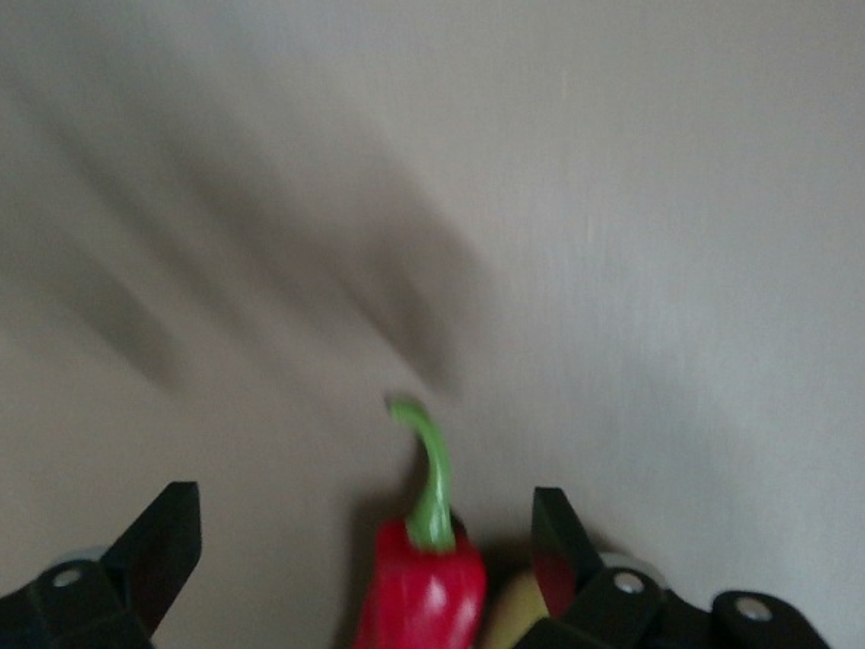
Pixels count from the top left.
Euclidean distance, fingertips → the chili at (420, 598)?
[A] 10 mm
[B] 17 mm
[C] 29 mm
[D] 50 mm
D

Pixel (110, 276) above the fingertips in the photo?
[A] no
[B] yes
B

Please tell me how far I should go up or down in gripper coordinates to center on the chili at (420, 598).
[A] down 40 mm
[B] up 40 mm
A

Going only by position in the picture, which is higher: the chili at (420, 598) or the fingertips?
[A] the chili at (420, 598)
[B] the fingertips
B

